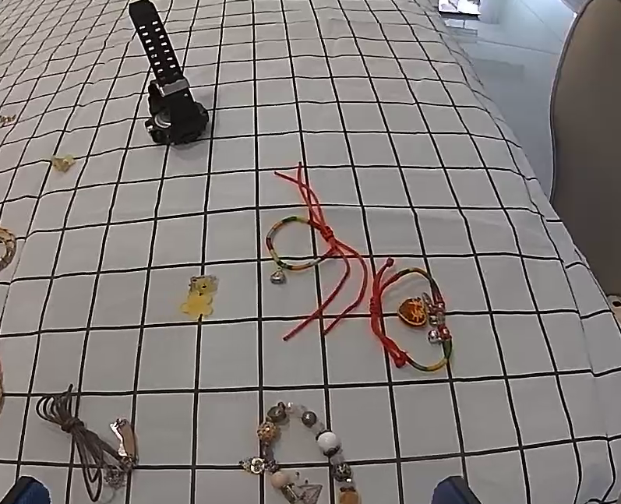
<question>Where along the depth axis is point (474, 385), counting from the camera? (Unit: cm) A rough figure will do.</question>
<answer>28</answer>
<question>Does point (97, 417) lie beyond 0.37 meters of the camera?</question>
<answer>no</answer>
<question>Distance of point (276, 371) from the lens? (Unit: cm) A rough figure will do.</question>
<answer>28</answer>
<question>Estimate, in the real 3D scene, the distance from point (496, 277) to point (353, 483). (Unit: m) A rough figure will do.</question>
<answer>0.18</answer>
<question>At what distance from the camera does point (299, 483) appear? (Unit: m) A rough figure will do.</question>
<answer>0.24</answer>
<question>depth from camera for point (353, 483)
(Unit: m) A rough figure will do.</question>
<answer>0.24</answer>
